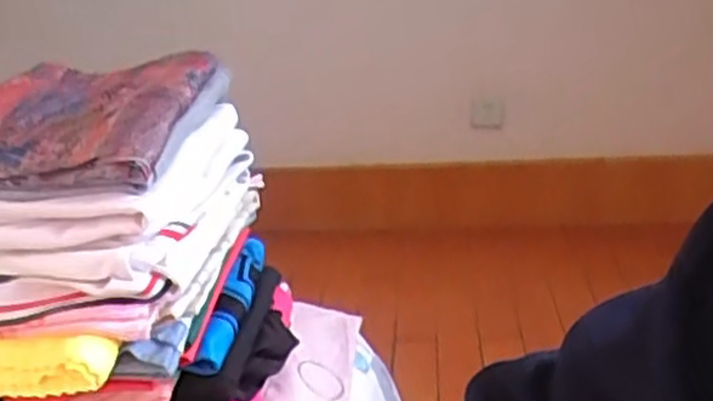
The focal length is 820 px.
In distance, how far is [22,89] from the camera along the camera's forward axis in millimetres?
762

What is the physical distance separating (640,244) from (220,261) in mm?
1491

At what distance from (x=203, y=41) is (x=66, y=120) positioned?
0.308 m

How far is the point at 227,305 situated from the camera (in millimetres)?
717

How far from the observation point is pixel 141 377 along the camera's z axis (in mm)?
629

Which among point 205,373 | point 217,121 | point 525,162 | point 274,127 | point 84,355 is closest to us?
point 84,355

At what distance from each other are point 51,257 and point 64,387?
0.098m

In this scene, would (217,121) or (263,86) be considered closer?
(217,121)

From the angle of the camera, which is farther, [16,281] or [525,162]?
[525,162]

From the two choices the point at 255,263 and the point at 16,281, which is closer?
the point at 16,281

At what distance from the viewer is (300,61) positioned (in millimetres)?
1088

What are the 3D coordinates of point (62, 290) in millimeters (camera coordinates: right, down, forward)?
(-218, 66, 601)

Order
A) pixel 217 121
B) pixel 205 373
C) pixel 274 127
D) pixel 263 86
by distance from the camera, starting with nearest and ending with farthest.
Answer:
pixel 205 373 < pixel 217 121 < pixel 263 86 < pixel 274 127

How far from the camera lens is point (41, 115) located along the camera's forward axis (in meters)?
0.678

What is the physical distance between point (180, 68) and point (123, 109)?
98 mm

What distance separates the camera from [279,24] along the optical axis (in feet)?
3.135

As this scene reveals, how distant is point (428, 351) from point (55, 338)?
1.296m

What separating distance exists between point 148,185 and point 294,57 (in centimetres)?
51.0

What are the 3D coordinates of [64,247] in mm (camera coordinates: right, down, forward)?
(-215, 35, 596)

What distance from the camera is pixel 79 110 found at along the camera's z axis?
2.175 ft

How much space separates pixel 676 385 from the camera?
28.9 centimetres

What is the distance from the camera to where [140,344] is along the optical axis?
61.2cm

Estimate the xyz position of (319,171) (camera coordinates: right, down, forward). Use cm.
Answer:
(-10.7, -8.4, 234.0)
